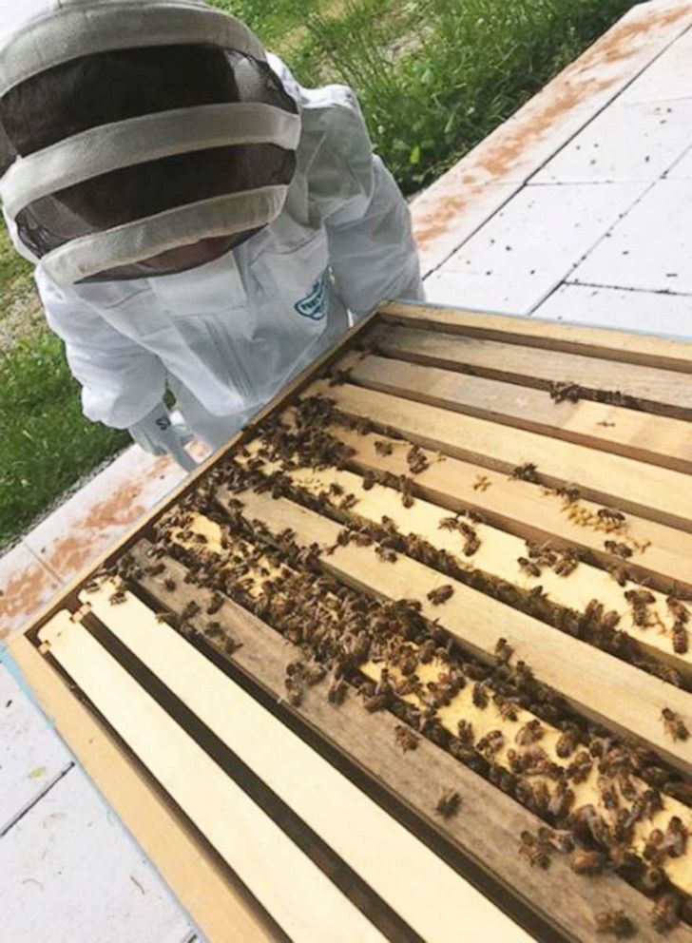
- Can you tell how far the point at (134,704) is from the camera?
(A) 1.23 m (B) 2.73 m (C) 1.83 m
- A
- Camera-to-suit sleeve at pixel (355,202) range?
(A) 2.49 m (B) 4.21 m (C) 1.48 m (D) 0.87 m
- C
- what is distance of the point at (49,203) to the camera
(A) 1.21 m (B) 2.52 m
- A
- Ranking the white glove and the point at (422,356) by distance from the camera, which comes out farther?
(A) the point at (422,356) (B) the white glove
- B
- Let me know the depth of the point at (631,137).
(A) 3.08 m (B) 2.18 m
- B
